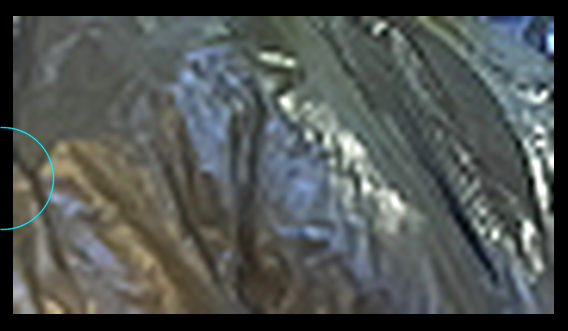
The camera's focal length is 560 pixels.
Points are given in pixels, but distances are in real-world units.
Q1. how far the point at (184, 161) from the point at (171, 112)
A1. 0.5in

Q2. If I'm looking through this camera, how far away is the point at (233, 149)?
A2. 5.1in

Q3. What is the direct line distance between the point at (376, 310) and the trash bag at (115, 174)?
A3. 2.7in

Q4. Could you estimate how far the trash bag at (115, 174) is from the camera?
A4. 5.3in

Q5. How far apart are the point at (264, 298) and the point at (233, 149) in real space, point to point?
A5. 1.4in

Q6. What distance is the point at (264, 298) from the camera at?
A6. 5.1in

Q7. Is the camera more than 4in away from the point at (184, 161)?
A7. yep

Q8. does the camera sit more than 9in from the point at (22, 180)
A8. nope

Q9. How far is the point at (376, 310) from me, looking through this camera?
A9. 5.0in

